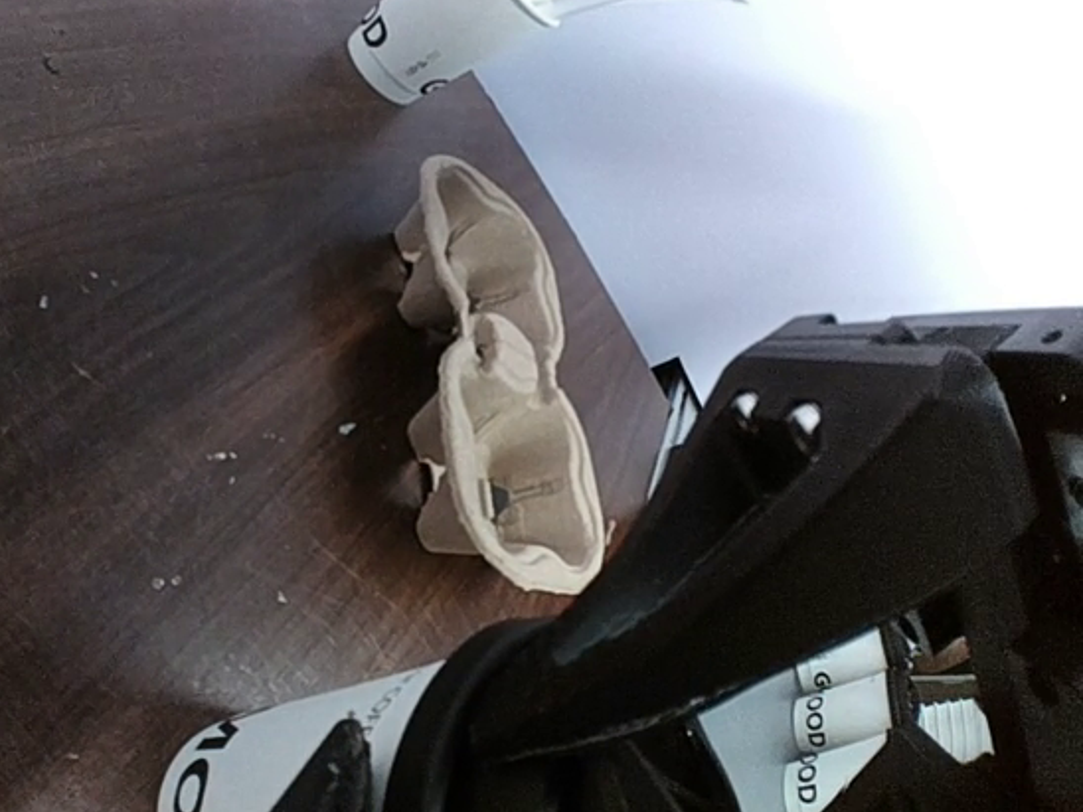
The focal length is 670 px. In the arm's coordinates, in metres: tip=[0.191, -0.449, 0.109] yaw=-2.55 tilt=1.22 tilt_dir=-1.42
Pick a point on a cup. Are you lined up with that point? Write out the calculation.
Cup: at (457, 12)
Spot straight below the gripper: (284, 755)
Gap right in the picture ≈ 0.026 m
Gap up in the picture ≈ 0.362 m
Picture right, in the arm's axes = (cos(yaw), sin(yaw)) = (cos(-2.55), sin(-2.55)) = (-0.830, -0.558)
Picture up, in the arm's axes = (-sin(yaw), cos(yaw)) = (0.558, -0.830)
Move = gap right × picture right + gap up × picture up = 0.026 × (-0.830, -0.558) + 0.362 × (0.558, -0.830) = (0.180, -0.315) m
Goal = tip + move = (0.191, -0.449) + (0.180, -0.315) = (0.371, -0.764) m
Distance to move = √(0.180² + (-0.315)²) = 0.363 m
Lined up (within 0.02 m)? 0.363 ≥ 0.02, so no
